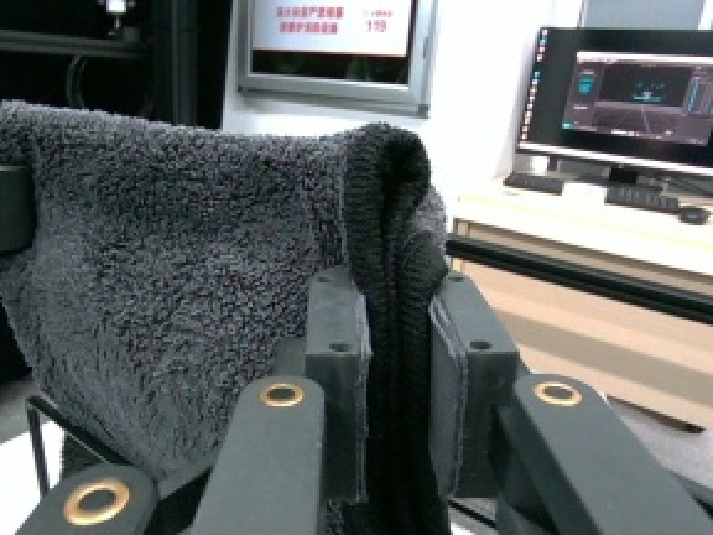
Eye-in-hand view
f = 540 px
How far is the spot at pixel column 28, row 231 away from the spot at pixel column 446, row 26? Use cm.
~129.6 cm

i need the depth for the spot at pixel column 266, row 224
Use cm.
~11.6 cm

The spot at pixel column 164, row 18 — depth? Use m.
~1.332 m

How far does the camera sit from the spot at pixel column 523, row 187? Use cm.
~148.6 cm

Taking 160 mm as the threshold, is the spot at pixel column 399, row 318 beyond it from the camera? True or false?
false

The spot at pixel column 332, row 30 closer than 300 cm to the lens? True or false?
true

